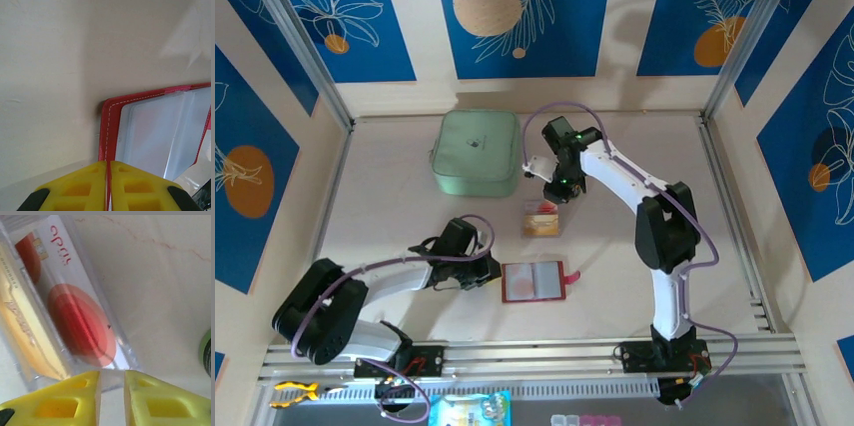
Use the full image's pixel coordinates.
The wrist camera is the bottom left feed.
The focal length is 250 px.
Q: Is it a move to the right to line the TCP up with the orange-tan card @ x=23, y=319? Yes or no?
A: No.
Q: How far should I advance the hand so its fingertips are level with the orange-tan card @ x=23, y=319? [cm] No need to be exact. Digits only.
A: 6
